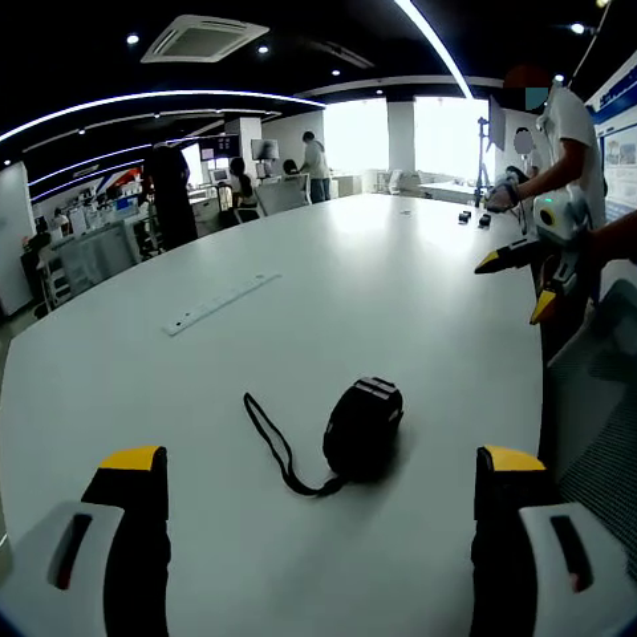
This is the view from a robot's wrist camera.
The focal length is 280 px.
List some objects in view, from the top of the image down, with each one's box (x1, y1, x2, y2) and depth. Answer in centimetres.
computer monitor: [251, 139, 279, 161], 392.7 cm
gray mesh chair: [255, 178, 309, 216], 165.3 cm
white ruler: [163, 273, 281, 336], 53.7 cm
black tape measure: [243, 377, 403, 496], 20.8 cm

